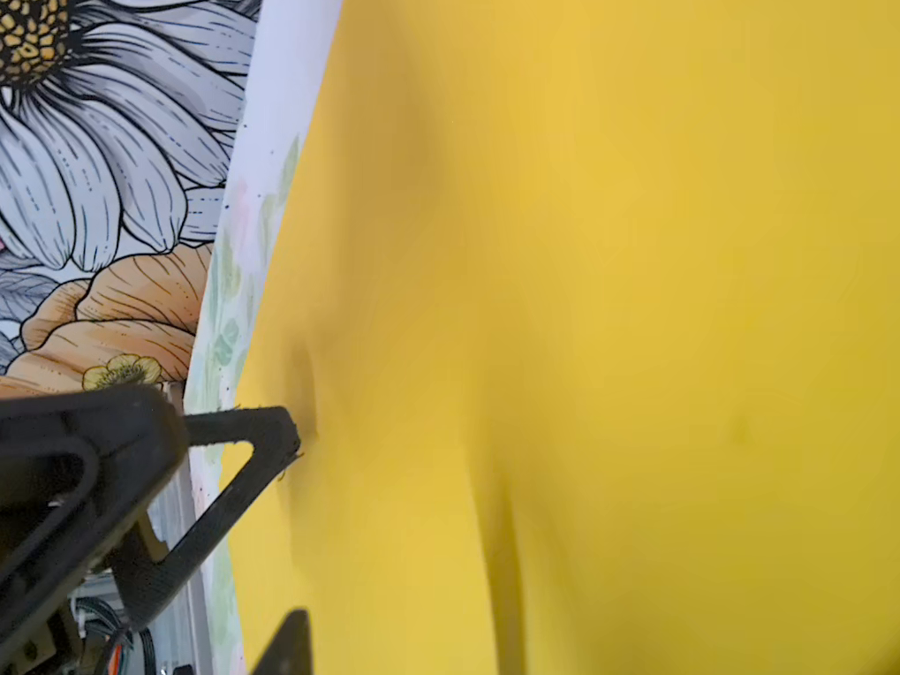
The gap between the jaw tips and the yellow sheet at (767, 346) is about 6.5 cm.
